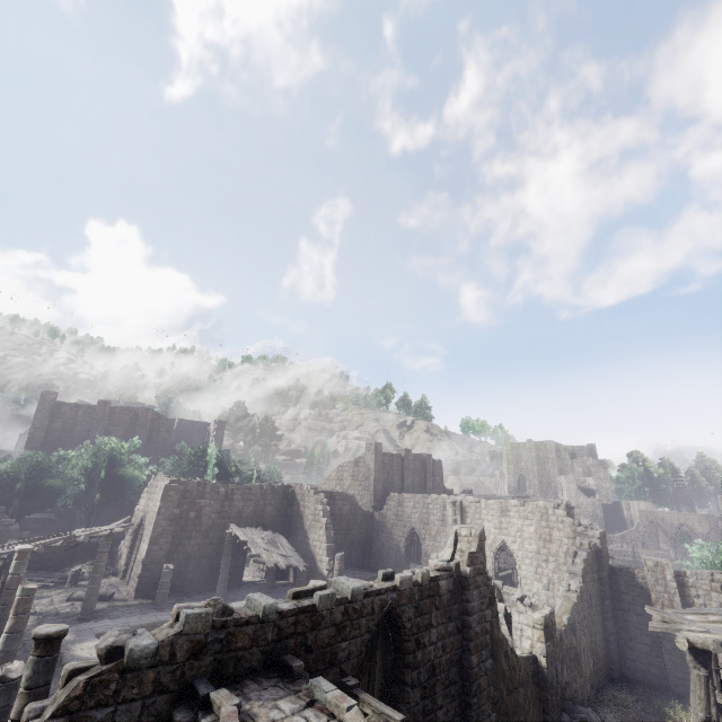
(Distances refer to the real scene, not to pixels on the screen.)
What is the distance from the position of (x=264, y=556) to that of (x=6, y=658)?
39.0ft

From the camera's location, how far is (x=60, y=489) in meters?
30.6

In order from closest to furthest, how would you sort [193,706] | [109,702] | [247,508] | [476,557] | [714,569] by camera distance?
1. [109,702]
2. [193,706]
3. [476,557]
4. [247,508]
5. [714,569]

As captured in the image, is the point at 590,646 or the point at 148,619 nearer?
the point at 148,619

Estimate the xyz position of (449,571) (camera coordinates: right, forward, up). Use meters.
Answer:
(3.00, 12.21, -7.12)

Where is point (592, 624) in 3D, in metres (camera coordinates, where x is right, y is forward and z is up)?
(12.74, 19.84, -14.48)

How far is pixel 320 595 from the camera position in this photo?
8.42 m

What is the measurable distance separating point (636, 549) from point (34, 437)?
8174cm

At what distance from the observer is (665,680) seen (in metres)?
19.8

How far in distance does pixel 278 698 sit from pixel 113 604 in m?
20.4

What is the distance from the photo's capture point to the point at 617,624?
21453 millimetres

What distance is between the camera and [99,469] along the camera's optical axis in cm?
3319

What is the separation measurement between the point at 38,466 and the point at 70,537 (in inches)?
700

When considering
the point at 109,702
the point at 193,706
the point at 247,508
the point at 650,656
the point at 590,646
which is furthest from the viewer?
the point at 247,508

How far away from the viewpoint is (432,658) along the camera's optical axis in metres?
10.8

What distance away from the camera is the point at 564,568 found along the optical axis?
918 inches

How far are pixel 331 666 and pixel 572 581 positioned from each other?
17798 mm

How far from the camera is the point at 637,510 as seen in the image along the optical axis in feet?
211

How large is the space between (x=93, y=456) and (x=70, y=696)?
33162mm

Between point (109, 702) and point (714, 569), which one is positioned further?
point (714, 569)

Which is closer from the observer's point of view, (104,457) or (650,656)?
(650,656)

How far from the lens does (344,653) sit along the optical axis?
8.71 meters

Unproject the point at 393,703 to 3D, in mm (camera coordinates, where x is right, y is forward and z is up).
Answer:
(875, 9828, -9321)
